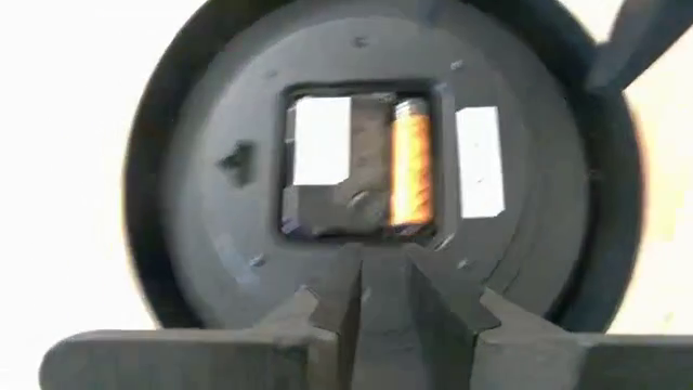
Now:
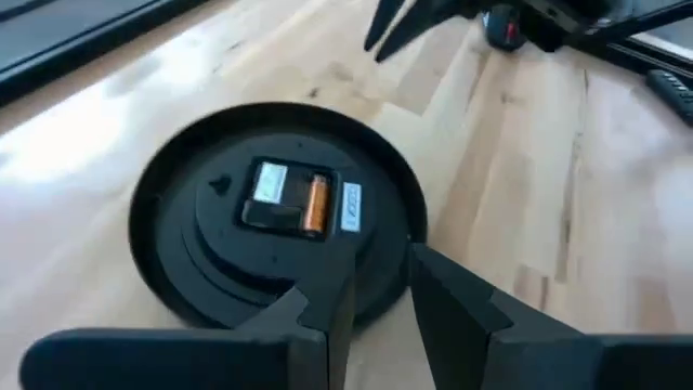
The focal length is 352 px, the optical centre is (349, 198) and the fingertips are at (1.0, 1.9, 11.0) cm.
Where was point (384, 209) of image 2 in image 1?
[545, 144]
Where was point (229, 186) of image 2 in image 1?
[251, 164]
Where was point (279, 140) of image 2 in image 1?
[317, 39]
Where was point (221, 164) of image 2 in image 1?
[228, 119]
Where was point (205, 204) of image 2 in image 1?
[219, 209]
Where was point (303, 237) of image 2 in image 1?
[397, 240]
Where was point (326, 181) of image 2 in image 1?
[422, 111]
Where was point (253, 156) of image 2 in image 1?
[279, 88]
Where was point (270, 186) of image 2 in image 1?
[322, 148]
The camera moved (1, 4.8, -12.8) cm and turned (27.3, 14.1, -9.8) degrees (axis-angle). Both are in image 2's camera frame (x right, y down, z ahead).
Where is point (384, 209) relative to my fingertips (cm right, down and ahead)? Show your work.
In image 1: (545, 144)
Lens distortion: small
With the camera's turn undone = (545, 144) rotated by (-27.3, -14.1, 9.8) degrees = (442, 340)
Disparity in y = 340 − 209 = 131 px
Pixels from centre = 340 − 198 = 142 px
Depth = (focal length × move down − pixels from centre × move ahead) ÷ disparity = (352 × 4.8 − 142 × (-12.8)) ÷ 131 = (1689.6 − (-1817.6)) ÷ 131 = 3507.2 ÷ 131 = 26.8 cm
Right of the camera = (x − centre x) × depth ÷ focal length = (384 − 349) × 26.8 ÷ 352 = 2.7 cm
Down from the camera = (y − centre y) × depth ÷ focal length = (209 − 198) × 26.8 ÷ 352 = 0.8 cm
From the fingertips = (right, down, depth) − fingertips = (2.7, 0.8, 26.8) − (1.0, 1.9, 11.0) = (1.7, -1.1, 15.8) cm
Between the fingers? no
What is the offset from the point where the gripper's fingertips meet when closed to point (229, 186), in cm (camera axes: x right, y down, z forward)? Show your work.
In image 1: (251, 164)
Lens distortion: small
With the camera's turn undone = (251, 164) rotated by (-27.3, -14.1, 9.8) degrees = (130, 316)
Disparity in y = 316 − 186 = 130 px
Pixels from centre = 316 − 198 = 118 px
Depth = (focal length × move down − pixels from centre × move ahead) ÷ disparity = (352 × 4.8 − 118 × (-12.8)) ÷ 130 = (1689.6 − (-1510.4)) ÷ 130 = 3200 ÷ 130 = 24.6 cm
Right of the camera = (x − centre x) × depth ÷ focal length = (229 − 349) × 24.6 ÷ 352 = -8.4 cm
Down from the camera = (y − centre y) × depth ÷ focal length = (186 − 198) × 24.6 ÷ 352 = -0.8 cm
From the fingertips = (right, down, depth) − fingertips = (-8.4, -0.8, 24.6) − (1.0, 1.9, 11.0) = (-9.4, -2.7, 13.6) cm
Between the fingers? no
